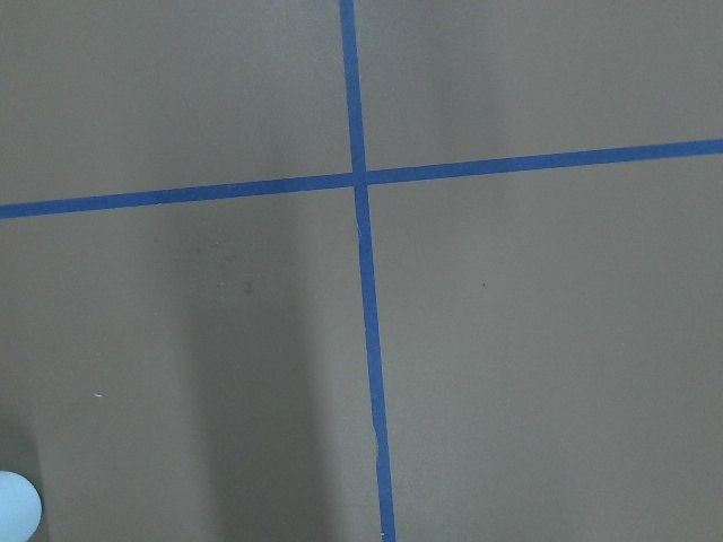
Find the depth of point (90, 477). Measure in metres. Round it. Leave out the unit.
0.39

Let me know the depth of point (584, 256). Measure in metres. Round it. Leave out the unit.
0.37

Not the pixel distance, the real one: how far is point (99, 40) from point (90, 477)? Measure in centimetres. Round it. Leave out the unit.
32

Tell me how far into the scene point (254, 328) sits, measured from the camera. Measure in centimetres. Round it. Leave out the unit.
38

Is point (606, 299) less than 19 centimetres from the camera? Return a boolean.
False

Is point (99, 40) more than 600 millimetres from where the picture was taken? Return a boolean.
False

